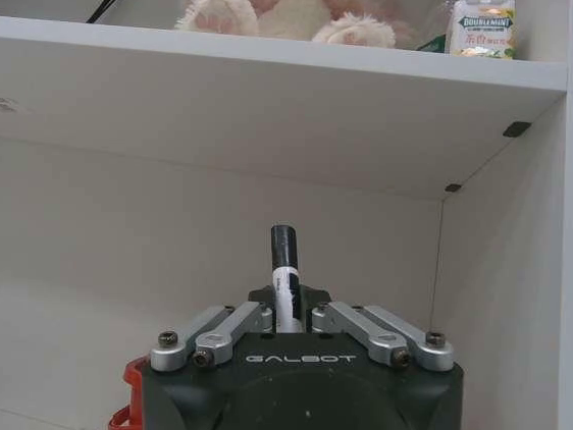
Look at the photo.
From the lens, the point at (114, 284) is about 0.47 m away.
Relative to the camera, the point at (226, 189) sits at a depth of 0.48 m.
Straight-line distance, the point at (367, 2) to the point at (142, 5): 0.33 m.
Judging by eye, the point at (367, 2) is 0.44 m from the camera.
The distance between the lens and the point at (5, 276) is 0.48 m.
From the lens, the point at (142, 5) is about 0.56 m away.
